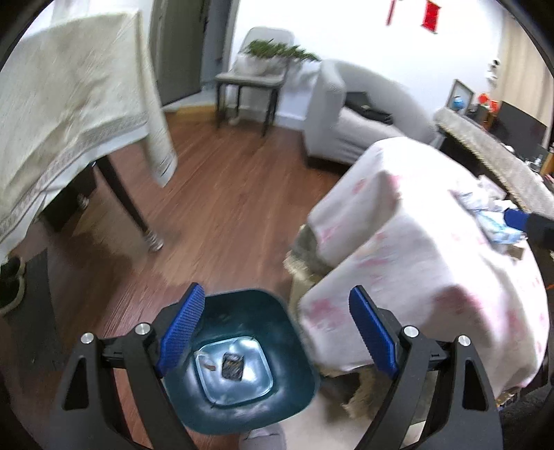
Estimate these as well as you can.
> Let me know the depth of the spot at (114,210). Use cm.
~74.5 cm
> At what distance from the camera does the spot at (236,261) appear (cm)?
~70.8 cm
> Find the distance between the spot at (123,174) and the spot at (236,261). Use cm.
~82.7 cm
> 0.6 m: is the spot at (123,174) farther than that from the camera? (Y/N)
Y
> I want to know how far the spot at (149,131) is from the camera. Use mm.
~355 mm
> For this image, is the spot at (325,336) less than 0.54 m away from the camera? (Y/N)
Y
